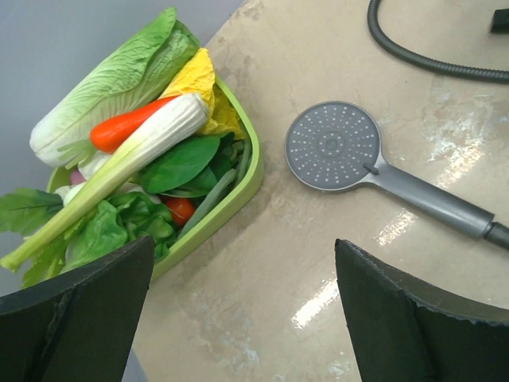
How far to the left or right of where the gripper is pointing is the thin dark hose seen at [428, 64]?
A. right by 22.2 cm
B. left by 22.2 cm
A
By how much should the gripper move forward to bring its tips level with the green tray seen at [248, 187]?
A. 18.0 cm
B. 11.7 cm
A
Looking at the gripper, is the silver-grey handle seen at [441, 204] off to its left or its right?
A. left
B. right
B
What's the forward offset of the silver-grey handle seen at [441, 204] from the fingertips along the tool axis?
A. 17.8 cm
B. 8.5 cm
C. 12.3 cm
C
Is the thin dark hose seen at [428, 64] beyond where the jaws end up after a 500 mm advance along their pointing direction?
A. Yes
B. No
B
